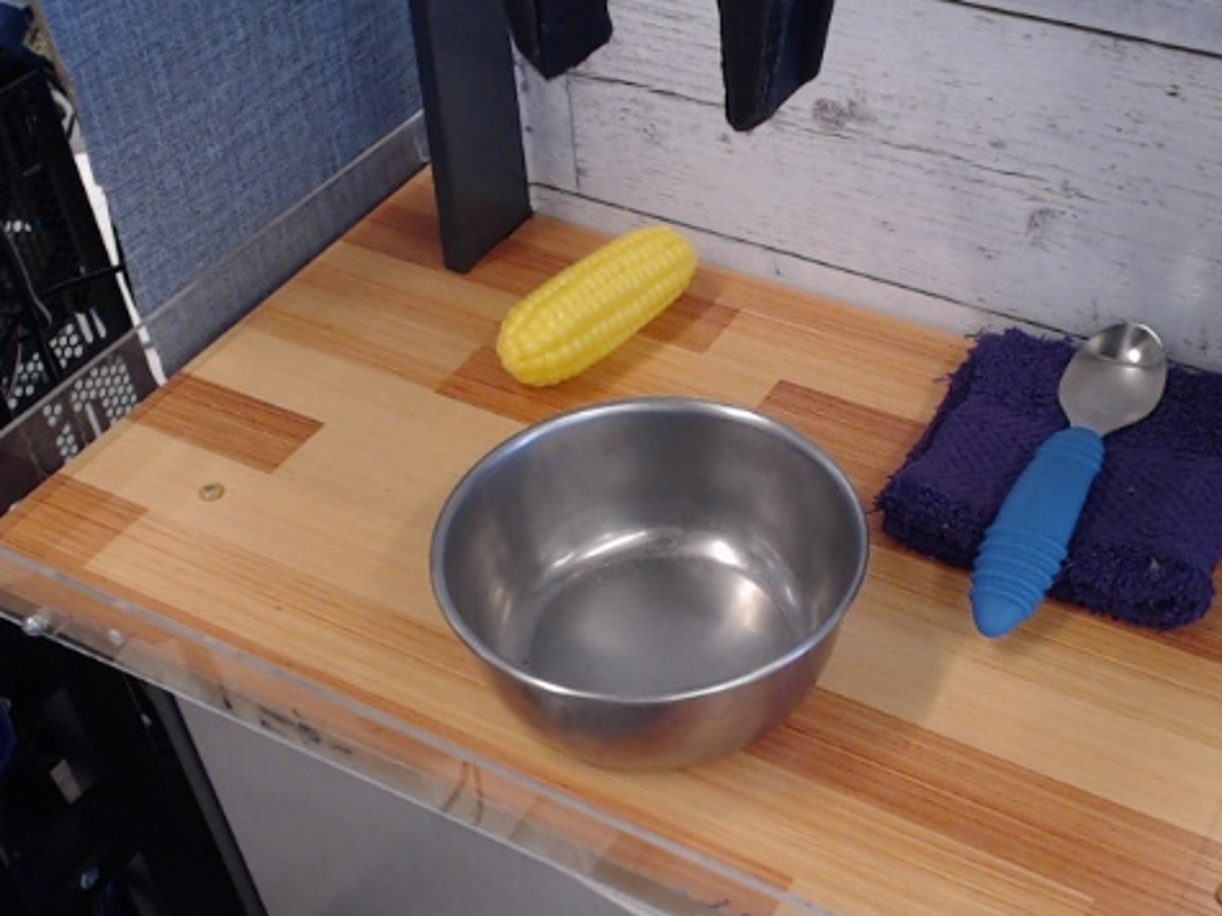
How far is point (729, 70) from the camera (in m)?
0.336
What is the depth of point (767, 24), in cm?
32.2
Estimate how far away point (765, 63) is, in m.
0.330
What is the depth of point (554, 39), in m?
0.368
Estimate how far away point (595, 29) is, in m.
0.380
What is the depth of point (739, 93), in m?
0.339
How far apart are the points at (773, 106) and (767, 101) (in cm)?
0.2
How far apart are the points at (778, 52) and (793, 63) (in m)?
0.022
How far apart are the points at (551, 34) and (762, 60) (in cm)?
6.4
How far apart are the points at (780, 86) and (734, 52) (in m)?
0.020
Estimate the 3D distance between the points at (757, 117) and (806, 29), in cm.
2.4
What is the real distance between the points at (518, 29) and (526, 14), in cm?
0.6
